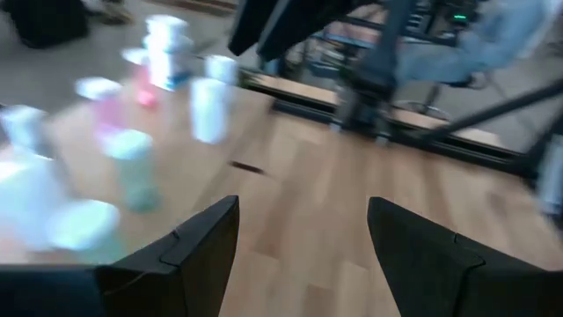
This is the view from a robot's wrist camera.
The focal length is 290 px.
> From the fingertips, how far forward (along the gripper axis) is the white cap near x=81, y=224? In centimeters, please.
2.5 cm
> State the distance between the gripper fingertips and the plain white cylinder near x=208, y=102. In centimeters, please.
20.8 cm
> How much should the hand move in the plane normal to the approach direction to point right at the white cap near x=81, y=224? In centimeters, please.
left: 11.2 cm and down: 2.3 cm
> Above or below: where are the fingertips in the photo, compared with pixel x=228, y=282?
above
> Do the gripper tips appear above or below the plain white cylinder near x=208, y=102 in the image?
below
